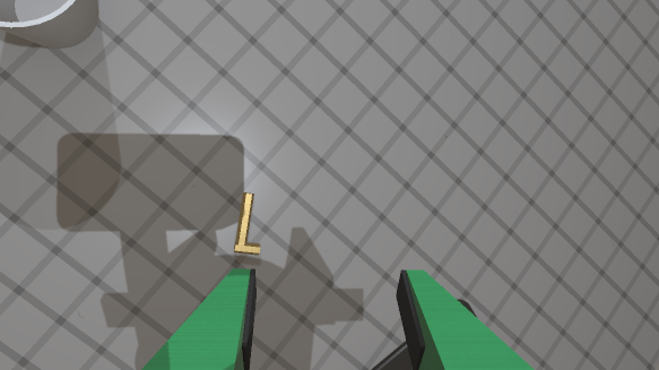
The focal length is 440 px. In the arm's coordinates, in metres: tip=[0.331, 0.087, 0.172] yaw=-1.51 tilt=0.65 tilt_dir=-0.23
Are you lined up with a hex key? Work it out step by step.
Hex key: pixel (244, 226)
Where the gripper would land, going straight down: (241, 211)
Offset right in the picture ≈ 0.003 m
Offset up in the picture ≈ -0.013 m
Picture right, in the arm's axes = (cos(yaw), sin(yaw)) = (cos(-1.51), sin(-1.51)) = (0.061, -0.998)
Picture up, in the arm's axes = (-sin(yaw), cos(yaw)) = (0.998, 0.061)
Move = offset right · picture right + offset up · picture up = 0.003 · (0.061, -0.998) + (-0.013) · (0.998, 0.061) = (-0.013, -0.004) m
Target = tip + move = (0.331, 0.087) + (-0.013, -0.004) = (0.318, 0.083) m
Distance to move = √((-0.013)² + (-0.004)²) = 0.014 m
Lined up (within 0.02 m)? 0.014 < 0.02, so yes
